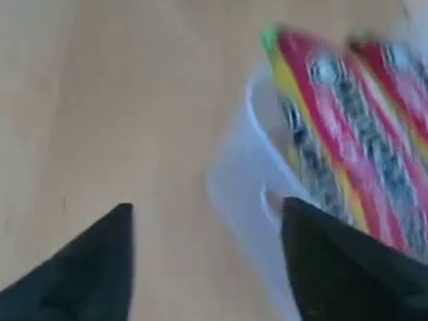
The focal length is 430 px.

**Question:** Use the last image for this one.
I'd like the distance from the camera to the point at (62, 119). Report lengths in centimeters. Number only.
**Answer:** 21.8

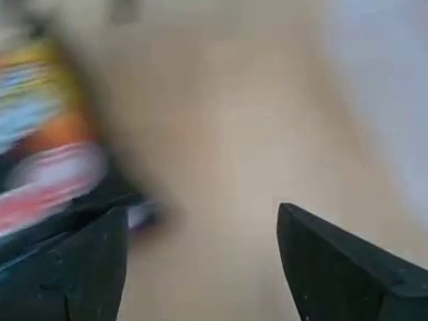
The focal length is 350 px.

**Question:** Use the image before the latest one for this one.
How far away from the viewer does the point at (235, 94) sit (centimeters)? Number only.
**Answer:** 26.1

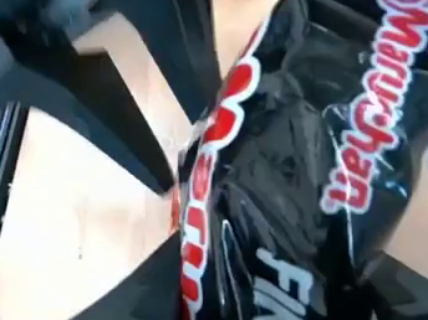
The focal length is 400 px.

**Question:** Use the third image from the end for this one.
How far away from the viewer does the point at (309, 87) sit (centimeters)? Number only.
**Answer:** 17.2

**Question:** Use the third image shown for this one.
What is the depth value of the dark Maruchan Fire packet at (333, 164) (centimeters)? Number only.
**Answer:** 6.3

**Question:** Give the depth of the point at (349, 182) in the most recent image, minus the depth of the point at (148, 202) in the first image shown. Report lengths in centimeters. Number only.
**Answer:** -15.5

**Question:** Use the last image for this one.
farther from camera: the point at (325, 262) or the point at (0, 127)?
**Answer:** point at (0, 127)

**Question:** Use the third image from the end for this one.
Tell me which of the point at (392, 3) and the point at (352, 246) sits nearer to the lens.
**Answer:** point at (352, 246)

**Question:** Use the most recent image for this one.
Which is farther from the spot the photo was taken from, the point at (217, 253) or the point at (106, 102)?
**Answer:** point at (106, 102)

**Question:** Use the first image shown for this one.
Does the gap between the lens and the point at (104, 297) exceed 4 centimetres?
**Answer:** yes

